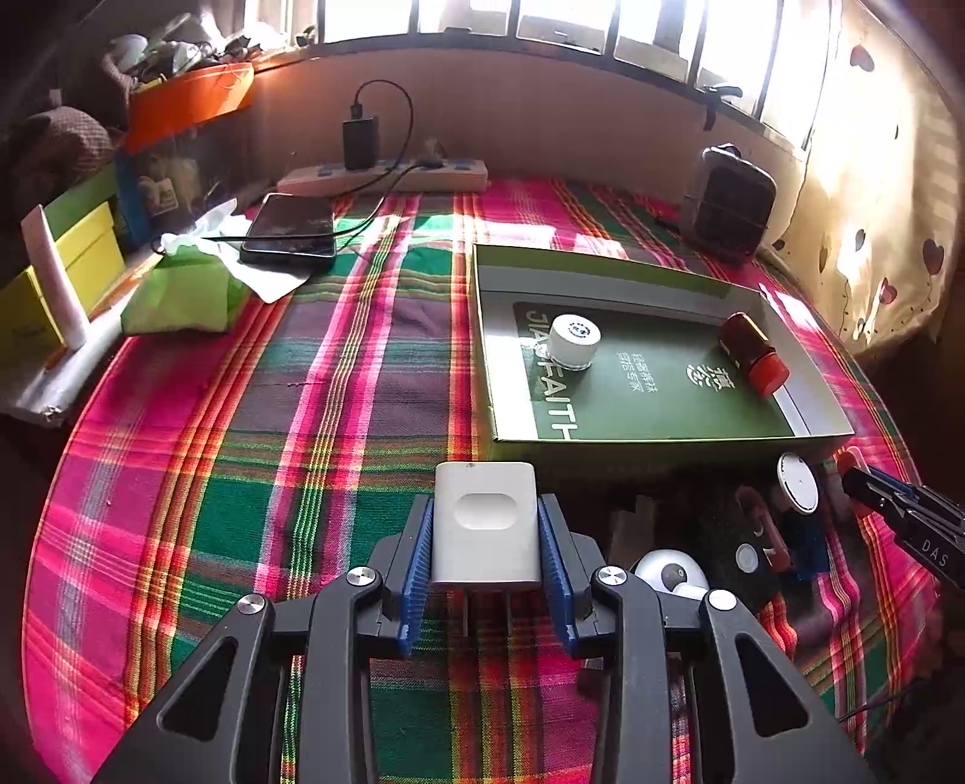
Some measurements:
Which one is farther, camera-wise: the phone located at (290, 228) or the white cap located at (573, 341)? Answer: the phone
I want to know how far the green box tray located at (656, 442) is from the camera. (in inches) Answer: 5.0 in
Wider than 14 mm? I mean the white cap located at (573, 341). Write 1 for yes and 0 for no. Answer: 1
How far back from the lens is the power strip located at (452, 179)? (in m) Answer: 0.371 m
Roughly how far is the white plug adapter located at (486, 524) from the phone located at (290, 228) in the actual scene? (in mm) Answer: 284 mm
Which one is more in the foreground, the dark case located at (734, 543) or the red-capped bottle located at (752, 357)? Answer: the dark case
